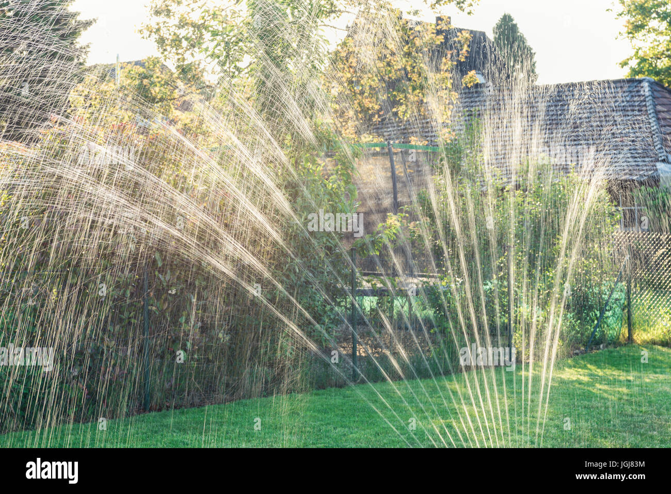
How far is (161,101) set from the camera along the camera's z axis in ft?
48.0

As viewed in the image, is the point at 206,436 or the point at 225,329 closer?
the point at 206,436

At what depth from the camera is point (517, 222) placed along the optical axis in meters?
10.8

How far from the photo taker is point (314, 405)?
7137 millimetres

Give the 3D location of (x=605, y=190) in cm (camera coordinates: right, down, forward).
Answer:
(601, -125, 1281)

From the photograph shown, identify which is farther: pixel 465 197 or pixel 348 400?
pixel 465 197

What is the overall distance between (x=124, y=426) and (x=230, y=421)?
1.16 metres

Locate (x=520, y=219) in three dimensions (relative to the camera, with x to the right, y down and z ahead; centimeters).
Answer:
(346, -51, 1079)

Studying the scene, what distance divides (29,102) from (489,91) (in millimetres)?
15846

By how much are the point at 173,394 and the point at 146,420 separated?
0.58m

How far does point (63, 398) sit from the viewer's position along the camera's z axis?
6.46 metres

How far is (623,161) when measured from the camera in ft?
59.3

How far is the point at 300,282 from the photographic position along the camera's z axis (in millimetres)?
7930

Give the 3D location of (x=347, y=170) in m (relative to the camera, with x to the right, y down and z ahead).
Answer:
(0.18, -1.16, 8.69)

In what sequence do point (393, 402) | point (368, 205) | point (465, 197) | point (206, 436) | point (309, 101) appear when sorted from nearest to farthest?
1. point (206, 436)
2. point (393, 402)
3. point (309, 101)
4. point (465, 197)
5. point (368, 205)

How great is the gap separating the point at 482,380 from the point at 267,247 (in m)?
3.70

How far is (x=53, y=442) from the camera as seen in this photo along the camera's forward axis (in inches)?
233

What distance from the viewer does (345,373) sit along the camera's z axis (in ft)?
27.1

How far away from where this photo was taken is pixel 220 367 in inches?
291

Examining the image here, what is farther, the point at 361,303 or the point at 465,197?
the point at 465,197

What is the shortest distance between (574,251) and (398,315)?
14.2 feet

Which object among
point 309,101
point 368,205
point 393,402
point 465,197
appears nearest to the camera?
point 393,402

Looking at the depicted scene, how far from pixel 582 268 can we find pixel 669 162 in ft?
30.9
